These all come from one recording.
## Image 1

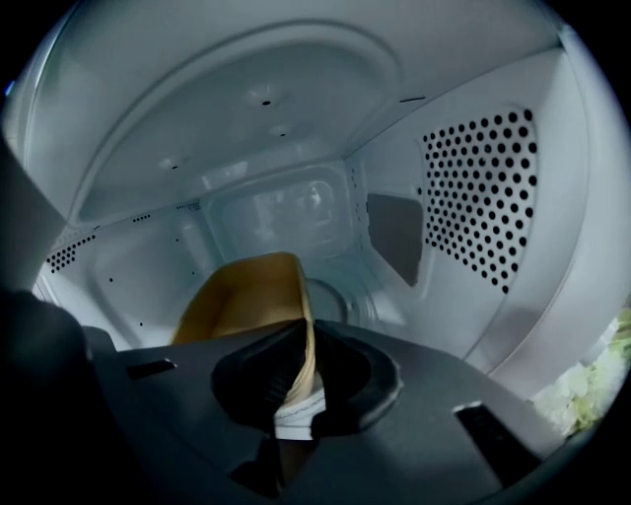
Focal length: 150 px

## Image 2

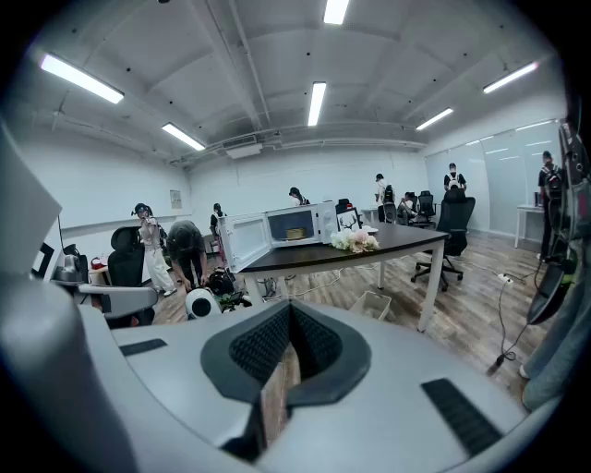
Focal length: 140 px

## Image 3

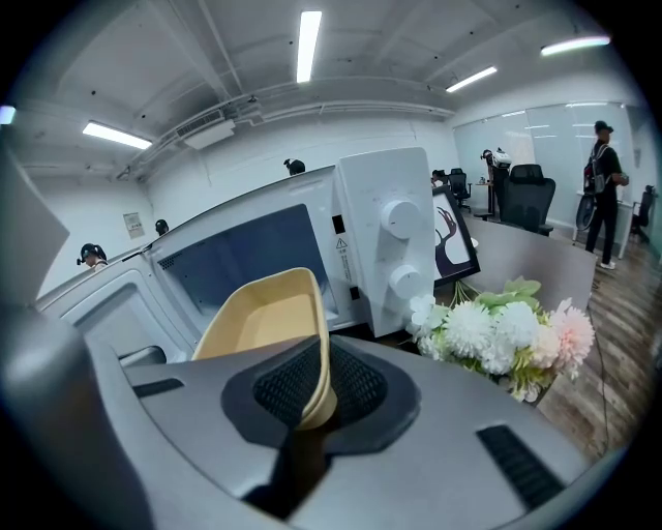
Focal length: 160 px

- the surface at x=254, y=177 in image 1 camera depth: 22 cm
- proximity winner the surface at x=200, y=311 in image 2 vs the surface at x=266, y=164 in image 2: the surface at x=200, y=311 in image 2
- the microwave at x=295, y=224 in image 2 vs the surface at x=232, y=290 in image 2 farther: the surface at x=232, y=290 in image 2
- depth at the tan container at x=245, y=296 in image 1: 17 cm
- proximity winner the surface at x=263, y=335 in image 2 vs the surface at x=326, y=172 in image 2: the surface at x=263, y=335 in image 2
